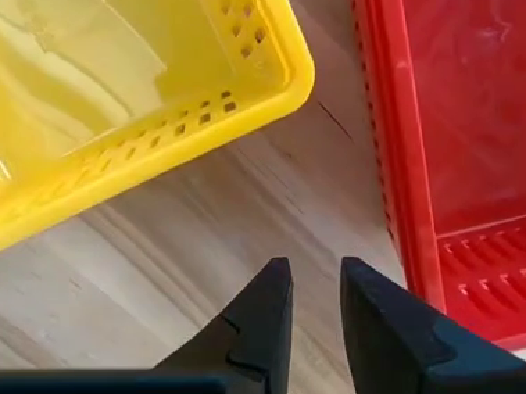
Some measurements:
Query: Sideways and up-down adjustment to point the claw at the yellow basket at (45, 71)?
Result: Left: 95 millimeters, up: 42 millimeters
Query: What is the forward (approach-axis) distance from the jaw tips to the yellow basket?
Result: 73 millimeters
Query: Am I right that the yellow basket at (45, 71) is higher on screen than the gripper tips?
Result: Yes
